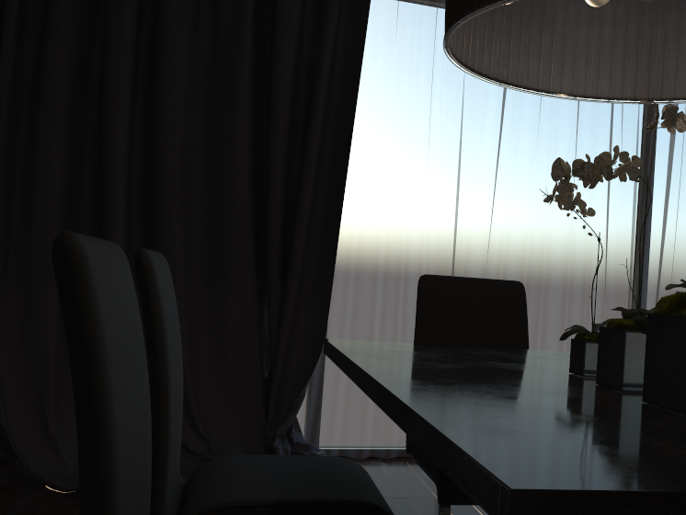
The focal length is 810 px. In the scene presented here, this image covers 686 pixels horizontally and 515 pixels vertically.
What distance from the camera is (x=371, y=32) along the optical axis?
14.0 ft

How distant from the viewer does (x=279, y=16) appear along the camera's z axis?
3893 mm

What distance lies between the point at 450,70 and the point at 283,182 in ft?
3.75

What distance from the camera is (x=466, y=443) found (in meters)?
0.89

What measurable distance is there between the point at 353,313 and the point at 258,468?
2.39 metres

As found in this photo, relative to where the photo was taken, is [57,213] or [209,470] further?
[57,213]

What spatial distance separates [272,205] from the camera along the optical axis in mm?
3923

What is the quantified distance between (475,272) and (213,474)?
8.91 ft

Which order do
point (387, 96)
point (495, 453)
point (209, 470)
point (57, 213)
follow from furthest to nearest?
point (387, 96) > point (57, 213) > point (209, 470) > point (495, 453)

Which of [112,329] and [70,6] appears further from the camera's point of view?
[70,6]

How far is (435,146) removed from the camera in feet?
14.1

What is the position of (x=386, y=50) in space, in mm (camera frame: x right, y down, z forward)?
(230, -1077, 4202)

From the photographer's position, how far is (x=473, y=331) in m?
2.61

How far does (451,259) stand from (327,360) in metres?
0.85

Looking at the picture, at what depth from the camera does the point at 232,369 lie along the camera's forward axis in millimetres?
3906

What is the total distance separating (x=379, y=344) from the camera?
2.20 metres

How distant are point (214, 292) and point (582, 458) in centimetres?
317

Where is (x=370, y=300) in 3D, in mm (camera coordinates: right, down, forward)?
(142, 221, 4180)

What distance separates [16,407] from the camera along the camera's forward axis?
3506 millimetres

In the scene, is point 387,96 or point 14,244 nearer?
point 14,244

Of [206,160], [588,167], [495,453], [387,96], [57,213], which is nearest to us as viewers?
[495,453]

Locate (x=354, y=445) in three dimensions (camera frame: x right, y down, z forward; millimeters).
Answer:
(60, 968, 4174)

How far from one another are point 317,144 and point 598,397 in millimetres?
2771
